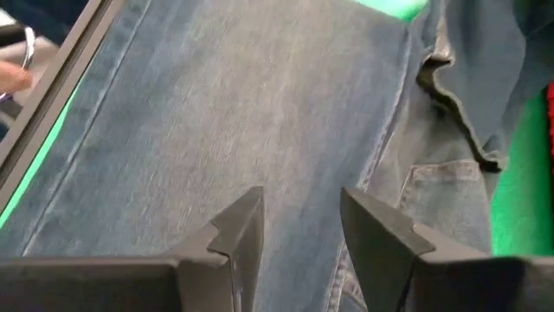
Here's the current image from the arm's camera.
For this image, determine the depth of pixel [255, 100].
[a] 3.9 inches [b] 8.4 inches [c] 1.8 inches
[b]
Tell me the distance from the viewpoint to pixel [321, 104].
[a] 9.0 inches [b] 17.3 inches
[a]
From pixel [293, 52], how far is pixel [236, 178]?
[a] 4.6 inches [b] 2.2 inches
[a]
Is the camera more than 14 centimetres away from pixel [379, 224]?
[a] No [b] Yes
[a]
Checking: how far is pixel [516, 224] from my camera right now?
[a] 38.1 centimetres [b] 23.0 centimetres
[a]
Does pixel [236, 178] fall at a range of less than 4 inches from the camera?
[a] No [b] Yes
[a]
